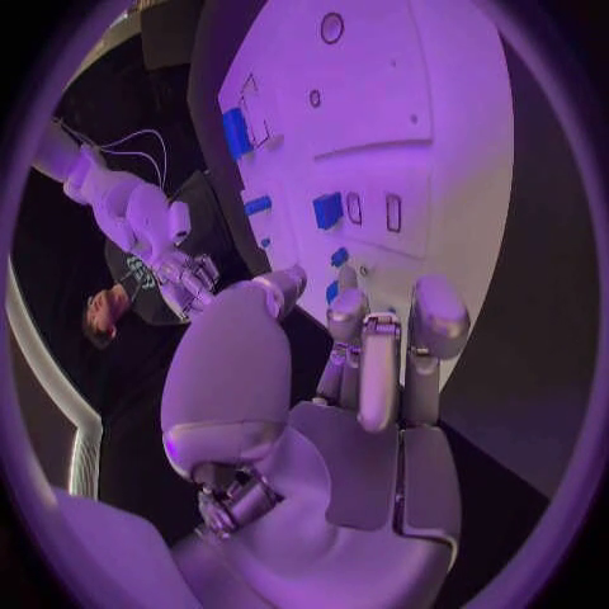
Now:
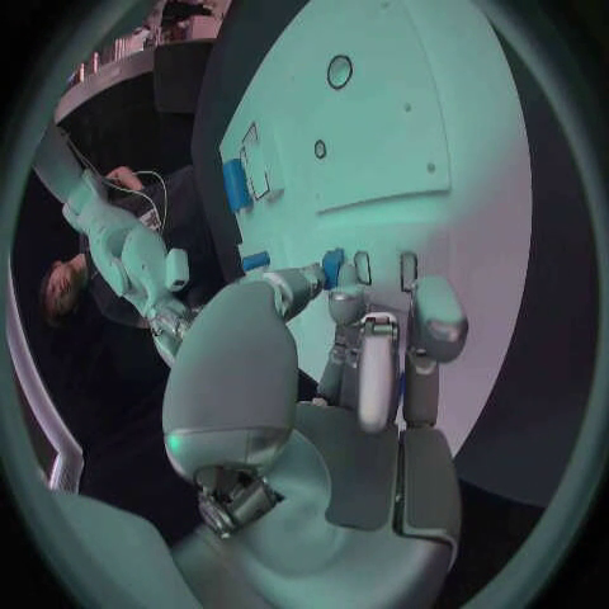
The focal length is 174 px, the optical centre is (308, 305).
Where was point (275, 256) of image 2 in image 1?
[277, 200]
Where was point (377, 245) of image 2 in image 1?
[367, 188]
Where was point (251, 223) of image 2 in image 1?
[253, 169]
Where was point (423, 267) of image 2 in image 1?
[406, 208]
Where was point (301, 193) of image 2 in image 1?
[298, 139]
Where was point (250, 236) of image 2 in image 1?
[252, 181]
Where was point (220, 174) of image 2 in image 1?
[220, 123]
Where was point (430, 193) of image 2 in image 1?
[415, 142]
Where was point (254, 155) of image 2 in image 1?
[253, 104]
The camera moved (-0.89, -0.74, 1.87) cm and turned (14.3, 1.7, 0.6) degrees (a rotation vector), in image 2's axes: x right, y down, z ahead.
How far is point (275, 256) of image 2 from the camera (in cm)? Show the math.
Same point in image 1: (277, 200)
Lens distortion: too large to triangulate
Estimated depth ≈ 22.5 cm
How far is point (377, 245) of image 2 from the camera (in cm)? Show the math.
Same point in image 1: (367, 188)
Lens distortion: too large to triangulate
Estimated depth ≈ 11.9 cm
